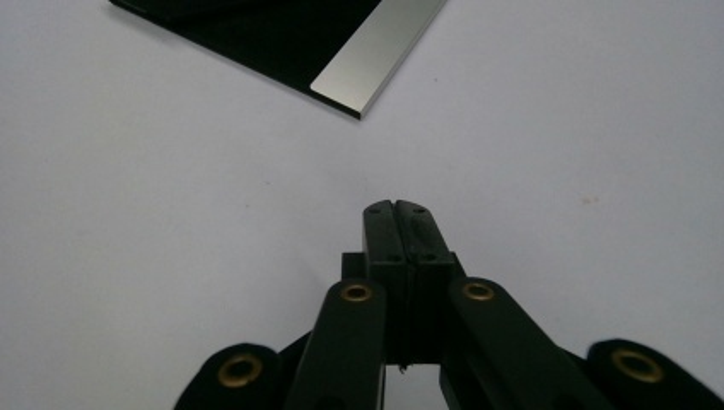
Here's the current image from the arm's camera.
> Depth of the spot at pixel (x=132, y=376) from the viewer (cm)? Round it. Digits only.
12
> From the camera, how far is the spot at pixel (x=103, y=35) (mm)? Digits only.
190
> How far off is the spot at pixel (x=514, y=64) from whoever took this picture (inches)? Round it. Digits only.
8
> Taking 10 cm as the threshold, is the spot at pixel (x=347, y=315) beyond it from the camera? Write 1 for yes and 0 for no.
0
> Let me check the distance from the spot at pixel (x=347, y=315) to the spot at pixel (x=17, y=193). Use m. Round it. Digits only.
0.16
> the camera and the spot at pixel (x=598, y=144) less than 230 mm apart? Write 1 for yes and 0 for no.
1
